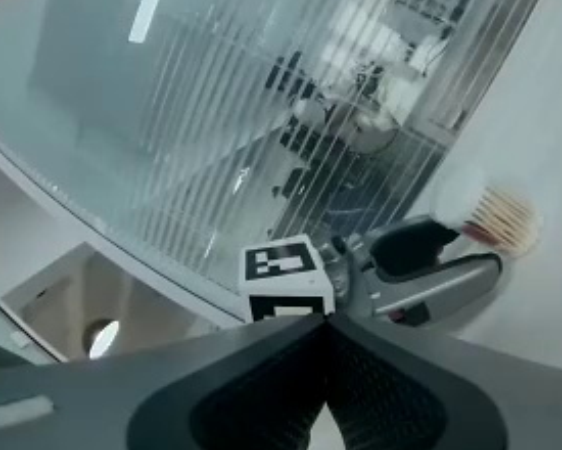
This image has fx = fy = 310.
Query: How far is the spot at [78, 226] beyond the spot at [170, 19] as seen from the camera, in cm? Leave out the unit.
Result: 26.6
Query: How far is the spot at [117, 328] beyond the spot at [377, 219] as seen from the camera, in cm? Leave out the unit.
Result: 267.0
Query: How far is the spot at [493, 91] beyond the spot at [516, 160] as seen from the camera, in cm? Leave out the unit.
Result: 10.1
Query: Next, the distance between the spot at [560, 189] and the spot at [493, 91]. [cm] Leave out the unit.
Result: 26.6
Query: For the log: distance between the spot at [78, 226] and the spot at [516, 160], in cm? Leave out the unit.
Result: 92.7
